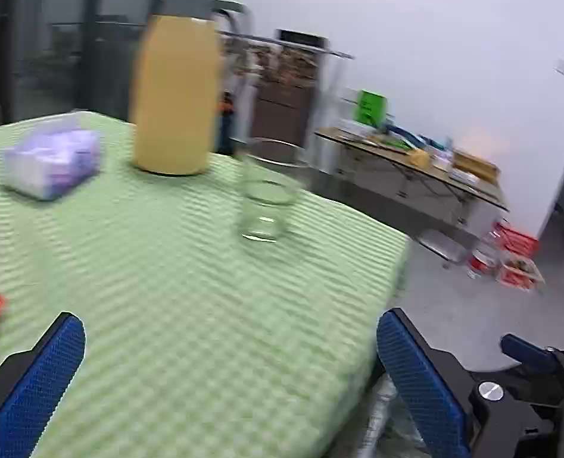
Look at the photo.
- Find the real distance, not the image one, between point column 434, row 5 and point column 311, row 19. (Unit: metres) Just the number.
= 0.88
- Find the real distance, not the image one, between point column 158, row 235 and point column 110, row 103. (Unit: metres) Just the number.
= 2.46
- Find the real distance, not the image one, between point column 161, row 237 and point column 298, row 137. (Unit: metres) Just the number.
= 2.01
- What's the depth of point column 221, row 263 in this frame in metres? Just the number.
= 0.39
